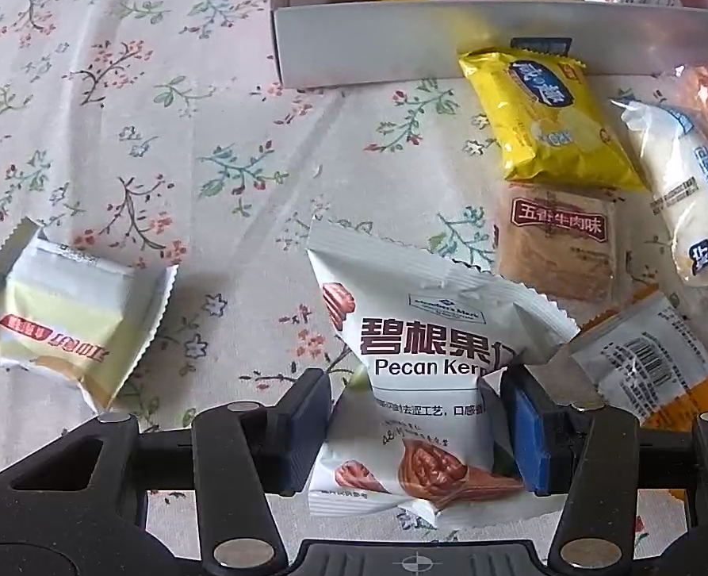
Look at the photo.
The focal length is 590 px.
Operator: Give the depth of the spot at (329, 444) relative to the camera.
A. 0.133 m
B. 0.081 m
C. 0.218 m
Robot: A.
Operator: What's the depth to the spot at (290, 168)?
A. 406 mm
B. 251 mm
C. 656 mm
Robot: B.
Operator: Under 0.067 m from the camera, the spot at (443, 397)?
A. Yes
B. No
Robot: B.
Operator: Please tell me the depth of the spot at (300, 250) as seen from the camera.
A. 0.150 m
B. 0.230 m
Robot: B.
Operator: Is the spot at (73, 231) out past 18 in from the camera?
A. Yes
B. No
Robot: B.
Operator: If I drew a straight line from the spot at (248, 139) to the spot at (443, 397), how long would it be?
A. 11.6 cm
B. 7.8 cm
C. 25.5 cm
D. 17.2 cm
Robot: D.
